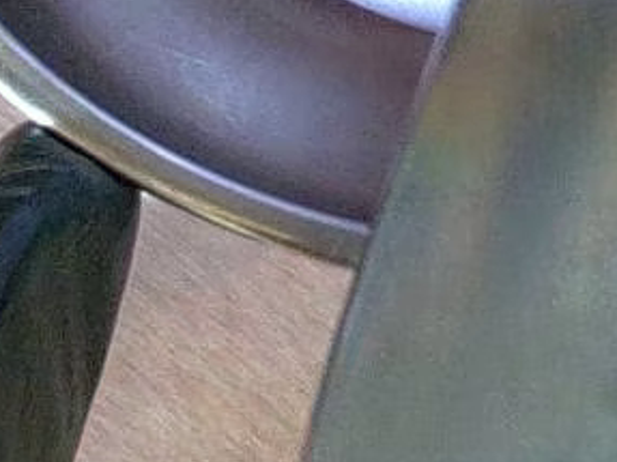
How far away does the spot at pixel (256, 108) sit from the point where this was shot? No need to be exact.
It's about 5 inches away.

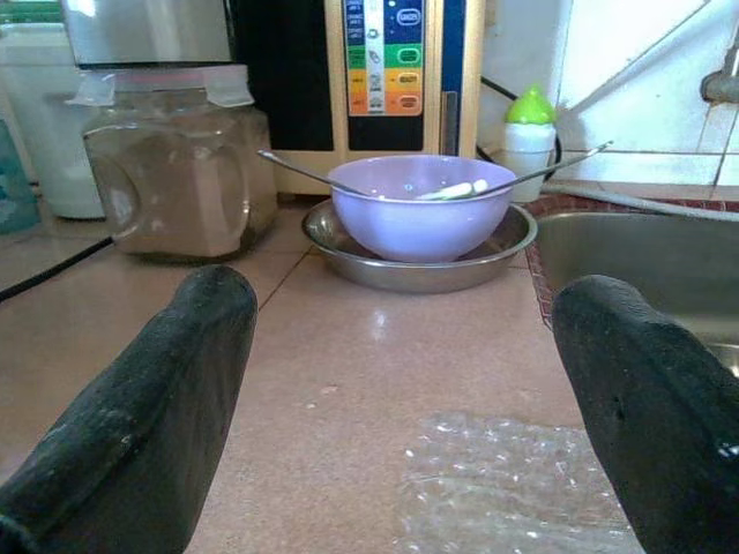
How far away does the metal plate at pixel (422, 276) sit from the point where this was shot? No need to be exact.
It's about 12 inches away.

